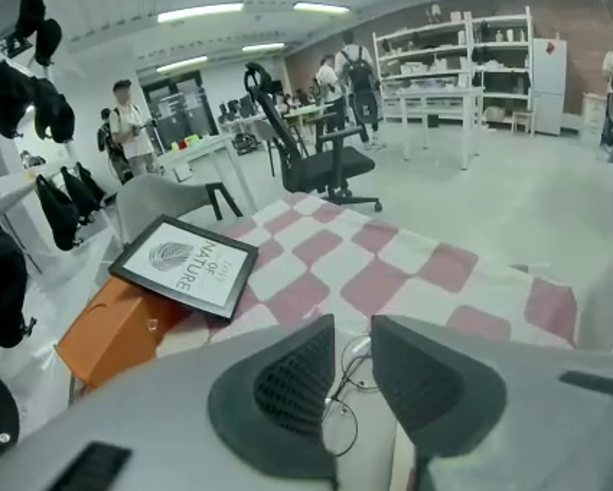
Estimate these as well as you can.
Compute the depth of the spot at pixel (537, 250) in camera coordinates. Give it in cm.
approximately 83.6 cm
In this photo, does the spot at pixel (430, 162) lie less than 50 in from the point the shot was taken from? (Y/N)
N
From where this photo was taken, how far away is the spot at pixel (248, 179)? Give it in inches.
approximately 121.5 in
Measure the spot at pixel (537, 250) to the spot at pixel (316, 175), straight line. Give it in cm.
approximately 140.0 cm
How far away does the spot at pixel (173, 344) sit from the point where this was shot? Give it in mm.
approximately 307 mm
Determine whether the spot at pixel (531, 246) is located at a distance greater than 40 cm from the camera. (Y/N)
Y
